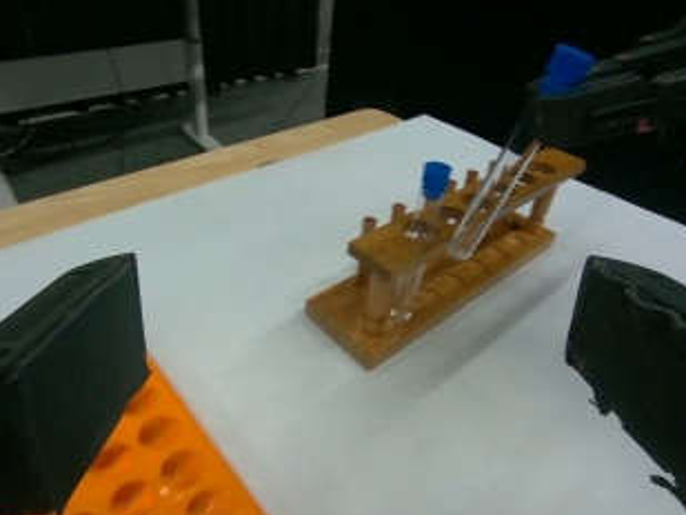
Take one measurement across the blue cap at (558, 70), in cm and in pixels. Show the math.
Physical size ≈ 1.4 cm
Edges: (547, 65), (578, 81)
Size in pixels = sqrt((578 - 547)^2 + (81 - 65)^2) = 35 px
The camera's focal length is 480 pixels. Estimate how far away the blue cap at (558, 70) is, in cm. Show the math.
Distance from the camera = focal length * physical size / size in pixels = 480 * 1.4 / 35 = 19.2 cm
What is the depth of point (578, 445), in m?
0.28
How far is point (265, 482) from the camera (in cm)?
25.5
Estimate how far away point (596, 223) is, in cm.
48.1
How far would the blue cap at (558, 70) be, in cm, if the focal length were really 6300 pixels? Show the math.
Distance from the camera = focal length * physical size / size in pixels = 6300 * 1.4 / 35 = 252.0 cm
